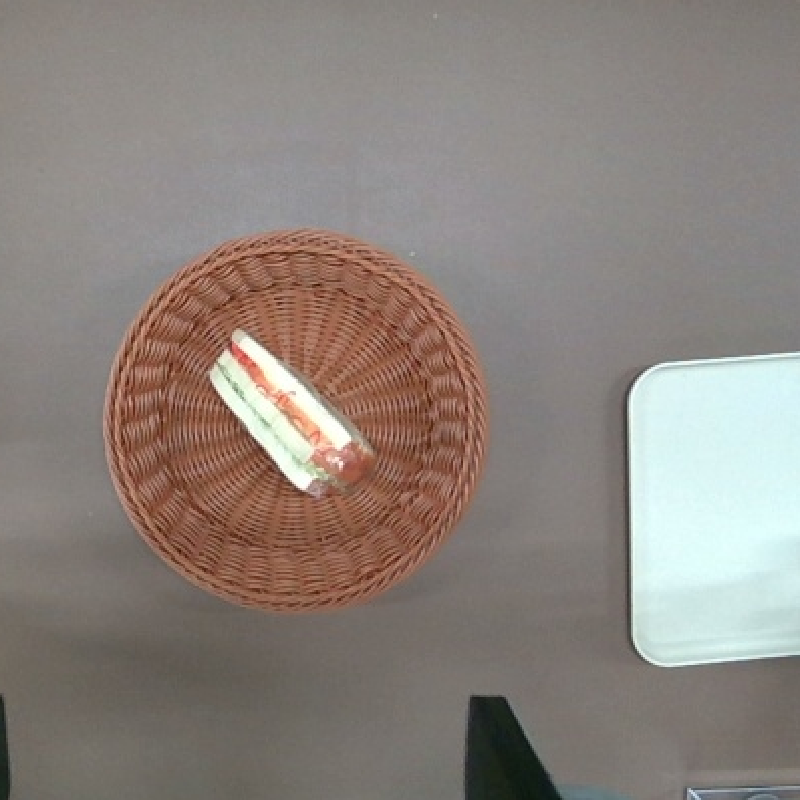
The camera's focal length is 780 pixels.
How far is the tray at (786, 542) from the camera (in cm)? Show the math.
Real span ≈ 24.9 cm
Endpoints: (783, 356), (789, 654)
Apparent span = √((789 − 783)² + (654 − 356)²) = 298 px
Depth = focal length × real span ÷ apparent span = 780 × 24.9 ÷ 298 = 65.2 cm
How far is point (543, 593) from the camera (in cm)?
64.8
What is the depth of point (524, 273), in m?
0.608
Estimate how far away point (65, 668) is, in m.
0.651
